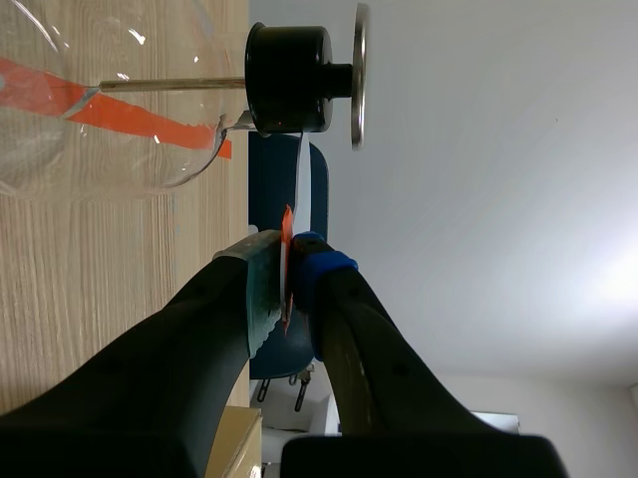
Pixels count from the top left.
### Which has the larger depth value, the point at (3,197) or the point at (566,347)? Tell me briefly.
The point at (566,347), it's more distant.

### What depth would a depth sensor at the camera report for the point at (586,53)? I need it in cm. Round it. Tell me briefly.
Roughly 78 cm.

### I need to know: is the black stopper seen at (290,79) over 25 cm from the camera?
No.

### In this picture, how far from the camera is the point at (103,325)? I need it in cm. Round it. Tell me briefly.
Close to 24 cm.

### For the point at (560,301) and the point at (589,54), whose distance to the camera is larger? Tell me briefly.
Farther: the point at (560,301)

### Where along the depth axis is the point at (119,238), counting from the camera? I need it in cm. Round it. Tell me briefly.
25 cm from the camera.

